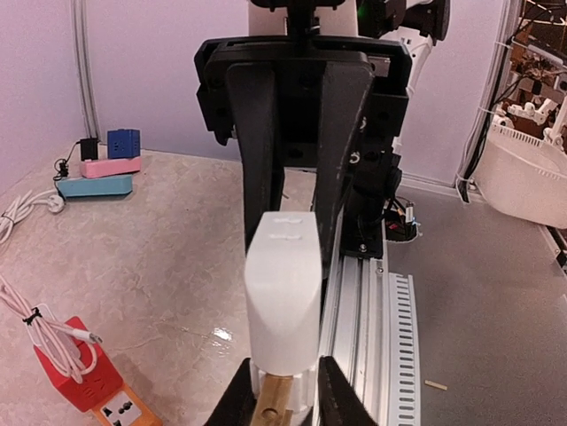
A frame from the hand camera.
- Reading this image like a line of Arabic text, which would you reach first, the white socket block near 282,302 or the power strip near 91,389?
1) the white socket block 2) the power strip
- 1)
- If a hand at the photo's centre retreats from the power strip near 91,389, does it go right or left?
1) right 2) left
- 1)
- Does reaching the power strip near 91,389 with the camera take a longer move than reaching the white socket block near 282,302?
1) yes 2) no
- 1)
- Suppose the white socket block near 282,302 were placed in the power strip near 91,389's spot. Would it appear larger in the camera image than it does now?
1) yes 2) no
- 2)
